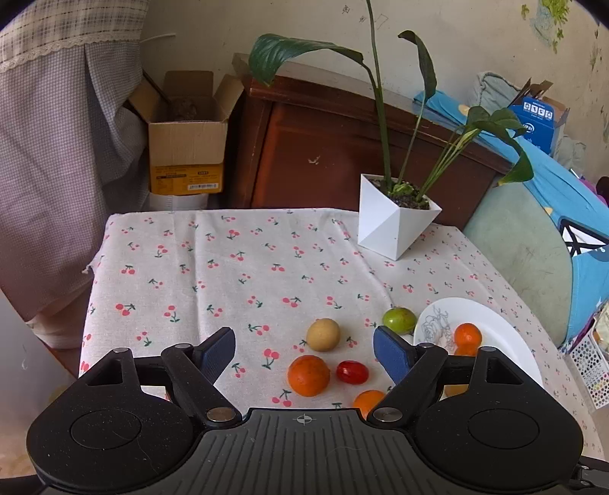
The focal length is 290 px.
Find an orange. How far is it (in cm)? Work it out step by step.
Location: (307, 372)
Endpoints: (291, 387), (325, 363)
Size in the image = sqrt((325 - 291)^2 + (387 - 363)^2) = 42 px
Physical size: about 3.0 cm
Distance = focal length * physical size / size in the image = 290 * 3.0 / 42 = 20.7 cm
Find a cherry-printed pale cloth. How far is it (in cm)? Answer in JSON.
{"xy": [176, 277], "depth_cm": 24.3}
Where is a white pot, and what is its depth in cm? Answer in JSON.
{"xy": [388, 231], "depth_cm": 33.5}
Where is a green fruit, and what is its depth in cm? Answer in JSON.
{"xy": [400, 320], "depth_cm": 25.9}
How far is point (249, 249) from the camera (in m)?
0.305
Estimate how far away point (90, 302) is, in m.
0.196
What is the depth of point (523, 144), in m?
0.403
